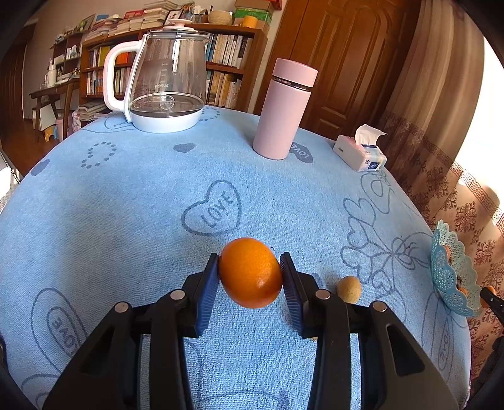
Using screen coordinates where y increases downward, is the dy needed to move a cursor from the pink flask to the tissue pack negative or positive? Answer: positive
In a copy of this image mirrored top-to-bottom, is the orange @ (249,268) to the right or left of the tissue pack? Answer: left
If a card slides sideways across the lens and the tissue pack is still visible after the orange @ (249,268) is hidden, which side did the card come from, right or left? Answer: left
